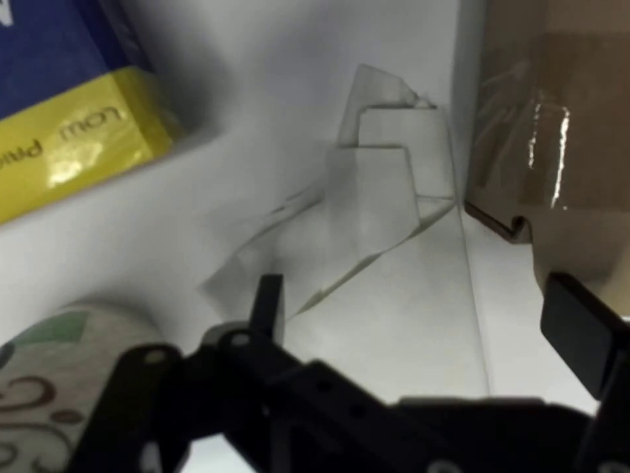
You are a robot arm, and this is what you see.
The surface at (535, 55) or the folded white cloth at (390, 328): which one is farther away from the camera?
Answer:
Out of the surface at (535, 55) and the folded white cloth at (390, 328), the one further from the camera is the folded white cloth at (390, 328).
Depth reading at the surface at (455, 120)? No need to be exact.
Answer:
The distance from the camera to the surface at (455, 120) comes out to 181 mm.
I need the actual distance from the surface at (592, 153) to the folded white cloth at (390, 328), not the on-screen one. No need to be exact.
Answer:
The folded white cloth at (390, 328) lies at a distance from the surface at (592, 153) of about 103 mm.
